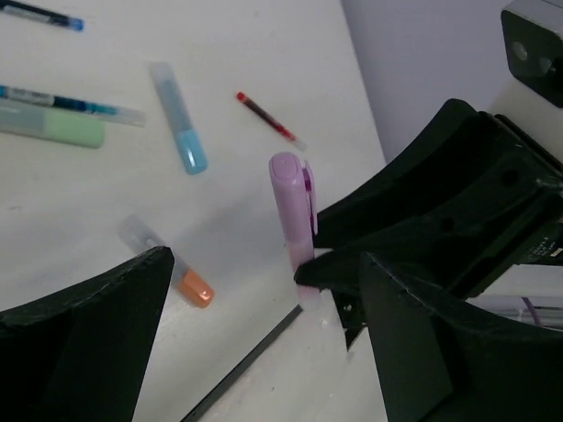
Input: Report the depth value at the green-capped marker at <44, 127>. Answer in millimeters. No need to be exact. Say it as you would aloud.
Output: Two hundred seventy-five millimetres.
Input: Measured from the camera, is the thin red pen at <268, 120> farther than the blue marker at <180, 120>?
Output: Yes.
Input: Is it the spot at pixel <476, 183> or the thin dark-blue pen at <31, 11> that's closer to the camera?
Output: The spot at pixel <476, 183>.
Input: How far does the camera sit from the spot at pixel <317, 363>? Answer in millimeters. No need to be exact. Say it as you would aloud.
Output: Five hundred ten millimetres.
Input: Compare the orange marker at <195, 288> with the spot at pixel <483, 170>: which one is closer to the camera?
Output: The spot at pixel <483, 170>.
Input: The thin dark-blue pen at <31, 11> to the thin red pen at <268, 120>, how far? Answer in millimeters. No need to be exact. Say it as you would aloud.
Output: Two hundred seventy-nine millimetres.
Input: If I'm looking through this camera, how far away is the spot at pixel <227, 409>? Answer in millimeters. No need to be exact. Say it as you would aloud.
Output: Three hundred seventy-nine millimetres.
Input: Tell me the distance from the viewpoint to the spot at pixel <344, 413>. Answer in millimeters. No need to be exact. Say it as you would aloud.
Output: Five hundred fifty-three millimetres.
